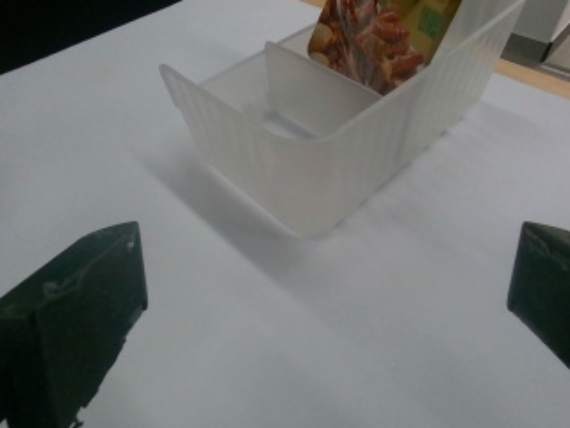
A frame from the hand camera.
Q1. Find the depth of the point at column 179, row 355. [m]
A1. 0.214 m.

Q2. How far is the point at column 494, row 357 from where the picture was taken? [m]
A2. 0.200 m.

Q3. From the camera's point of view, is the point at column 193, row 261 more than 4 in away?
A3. Yes.

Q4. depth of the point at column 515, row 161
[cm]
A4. 28.4 cm.

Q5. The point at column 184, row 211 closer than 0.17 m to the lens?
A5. No.

